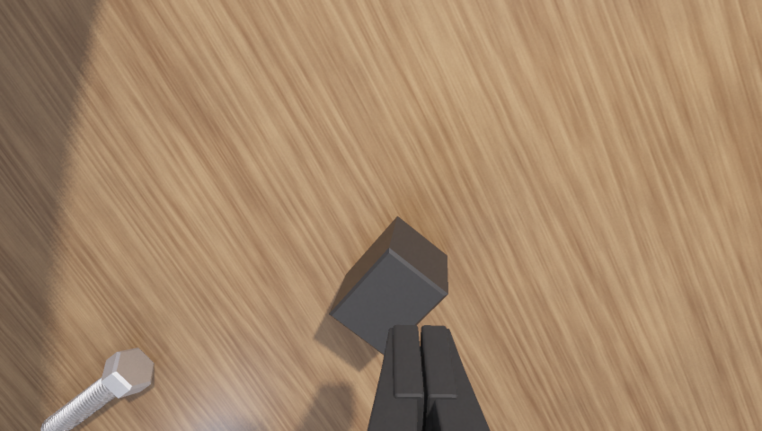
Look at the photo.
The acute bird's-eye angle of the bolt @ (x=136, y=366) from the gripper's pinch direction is 39°.
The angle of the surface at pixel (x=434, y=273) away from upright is 0°.
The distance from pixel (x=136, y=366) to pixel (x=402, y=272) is 192 mm.
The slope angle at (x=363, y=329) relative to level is 0°.
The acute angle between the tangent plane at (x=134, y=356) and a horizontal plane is 90°.
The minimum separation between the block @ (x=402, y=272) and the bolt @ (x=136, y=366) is 145 mm.
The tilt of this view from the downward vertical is 21°.
